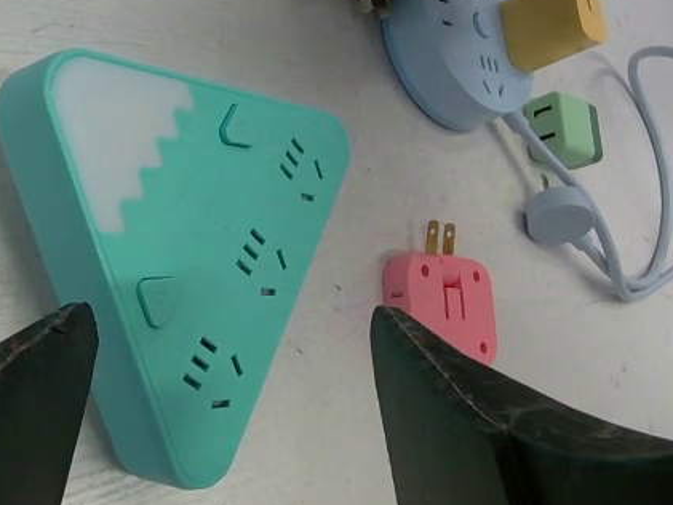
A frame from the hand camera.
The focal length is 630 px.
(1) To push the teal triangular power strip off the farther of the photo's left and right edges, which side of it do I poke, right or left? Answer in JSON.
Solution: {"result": "left"}
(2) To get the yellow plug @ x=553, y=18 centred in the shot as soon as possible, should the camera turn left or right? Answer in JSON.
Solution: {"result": "right"}
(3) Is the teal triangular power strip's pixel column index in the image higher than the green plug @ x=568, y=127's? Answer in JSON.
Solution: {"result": "no"}
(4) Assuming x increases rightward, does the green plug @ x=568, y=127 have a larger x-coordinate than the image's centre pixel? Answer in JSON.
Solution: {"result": "yes"}
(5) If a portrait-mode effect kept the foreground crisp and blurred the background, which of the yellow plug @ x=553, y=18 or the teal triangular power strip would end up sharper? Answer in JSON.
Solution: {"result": "the teal triangular power strip"}
